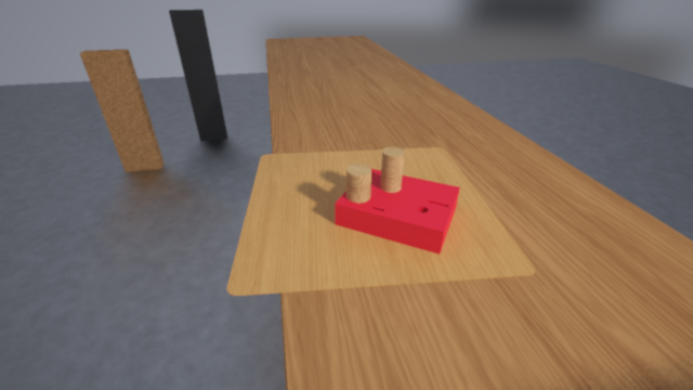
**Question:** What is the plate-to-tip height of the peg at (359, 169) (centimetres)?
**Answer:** 4.1

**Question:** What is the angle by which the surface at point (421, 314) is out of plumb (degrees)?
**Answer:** 90

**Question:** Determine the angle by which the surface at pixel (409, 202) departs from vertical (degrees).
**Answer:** 90

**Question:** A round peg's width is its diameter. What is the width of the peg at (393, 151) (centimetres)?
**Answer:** 2.9

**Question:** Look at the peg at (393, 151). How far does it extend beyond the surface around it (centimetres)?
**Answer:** 5.6

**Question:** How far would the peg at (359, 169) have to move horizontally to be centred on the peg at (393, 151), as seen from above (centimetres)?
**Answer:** 5.2

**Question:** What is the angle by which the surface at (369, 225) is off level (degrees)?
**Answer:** 90

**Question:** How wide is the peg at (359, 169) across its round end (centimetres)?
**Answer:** 3.2

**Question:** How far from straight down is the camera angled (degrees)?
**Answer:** 58

